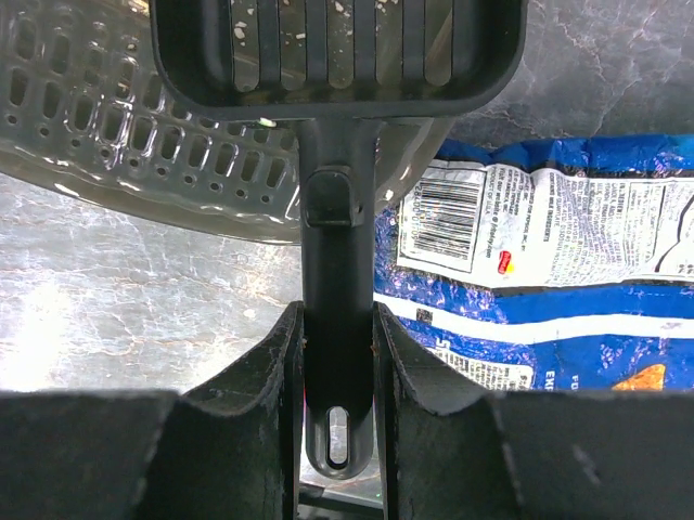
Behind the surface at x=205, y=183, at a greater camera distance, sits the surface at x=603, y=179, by 35 mm.
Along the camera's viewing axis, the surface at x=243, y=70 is 126 mm out.
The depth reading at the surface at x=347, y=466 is 128 mm.
